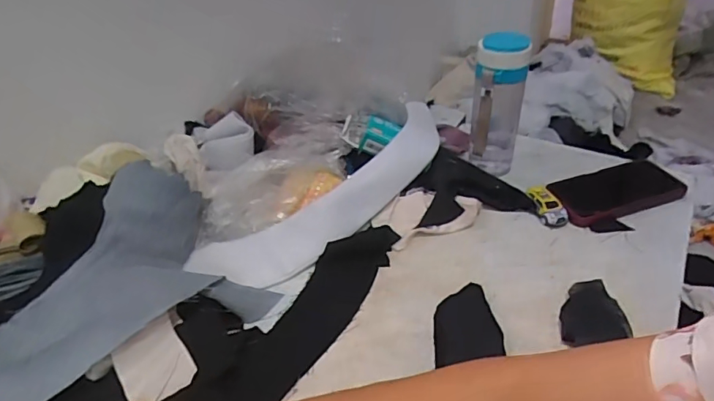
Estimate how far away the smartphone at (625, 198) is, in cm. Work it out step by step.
Opposite edges: (568, 217), (686, 184)
Real size across the line of sight ≈ 15.9 cm
Apparent size = sqrt((686 - 568)^2 + (217 - 184)^2) = 123 px
Focal length ≈ 500 px
Distance = focal length * real size / apparent size = 500 * 15.9 / 123 = 64.6 cm
